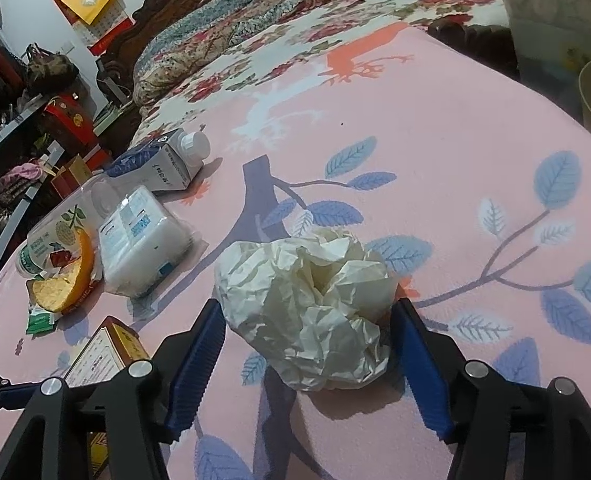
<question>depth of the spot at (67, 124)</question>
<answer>160.4 cm</answer>
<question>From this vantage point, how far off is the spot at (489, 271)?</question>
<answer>11.8 cm</answer>
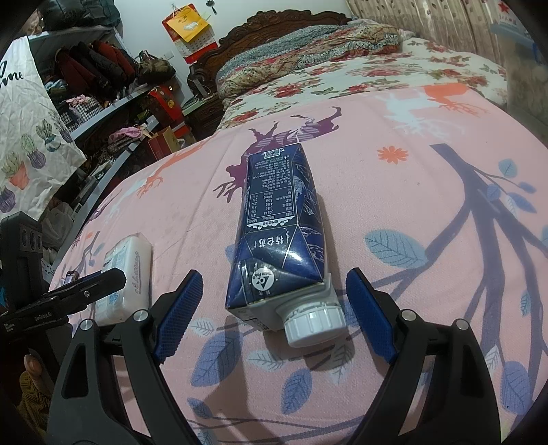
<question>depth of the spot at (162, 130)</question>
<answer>144.6 cm</answer>
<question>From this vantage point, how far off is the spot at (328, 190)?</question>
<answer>18.2 cm</answer>
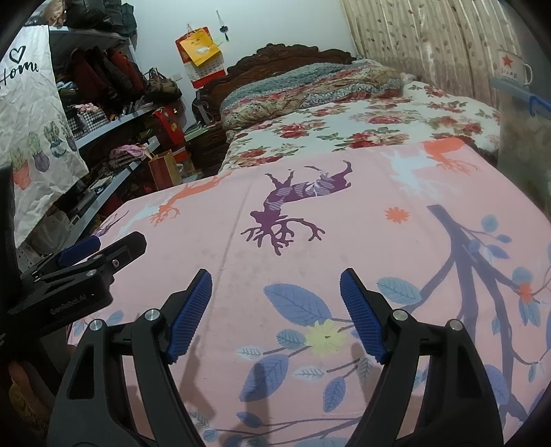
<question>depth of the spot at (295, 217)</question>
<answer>29.2 cm</answer>
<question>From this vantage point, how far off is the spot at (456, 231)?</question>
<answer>18.5 cm</answer>
